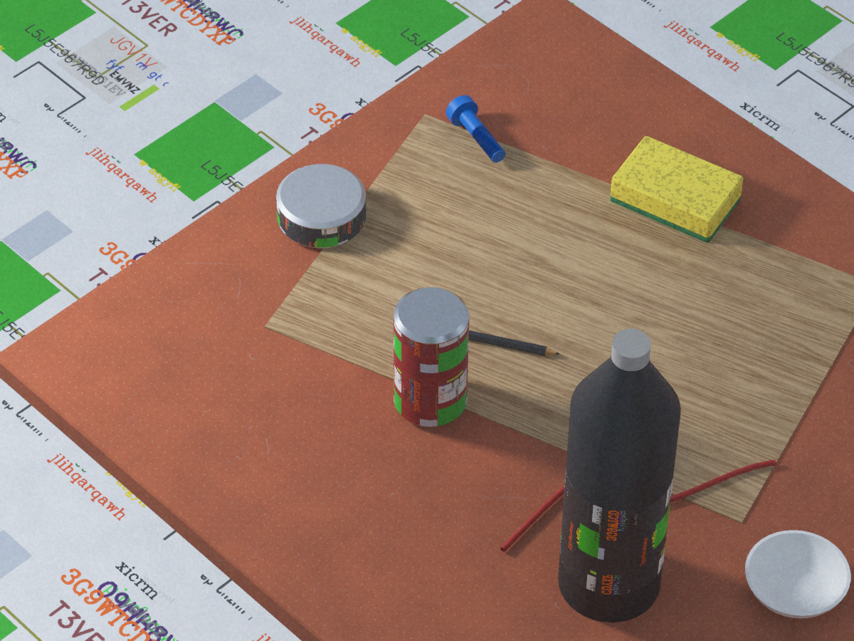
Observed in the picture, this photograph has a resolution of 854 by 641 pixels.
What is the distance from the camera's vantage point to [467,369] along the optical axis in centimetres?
248.5

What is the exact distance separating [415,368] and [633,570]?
276mm

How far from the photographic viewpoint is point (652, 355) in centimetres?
256.9

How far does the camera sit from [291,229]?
2644 mm

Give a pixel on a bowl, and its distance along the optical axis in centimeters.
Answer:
(797, 573), 240.4 centimeters

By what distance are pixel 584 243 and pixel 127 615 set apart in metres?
1.039

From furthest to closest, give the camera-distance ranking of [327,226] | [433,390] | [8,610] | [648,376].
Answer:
1. [8,610]
2. [327,226]
3. [433,390]
4. [648,376]

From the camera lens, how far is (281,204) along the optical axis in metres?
2.645

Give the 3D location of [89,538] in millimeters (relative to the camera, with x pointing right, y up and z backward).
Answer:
(-425, -274, -3526)

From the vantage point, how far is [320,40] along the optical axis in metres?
4.131

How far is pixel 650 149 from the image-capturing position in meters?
2.698

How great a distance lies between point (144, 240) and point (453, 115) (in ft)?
3.927

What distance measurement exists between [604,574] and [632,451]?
6.46 inches

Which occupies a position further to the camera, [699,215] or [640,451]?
[699,215]

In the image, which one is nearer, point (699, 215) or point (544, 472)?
point (544, 472)

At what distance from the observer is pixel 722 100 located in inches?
159.57

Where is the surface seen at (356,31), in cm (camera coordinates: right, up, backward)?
(-10.4, 42.7, -414.4)

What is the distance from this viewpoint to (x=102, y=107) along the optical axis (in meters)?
4.036
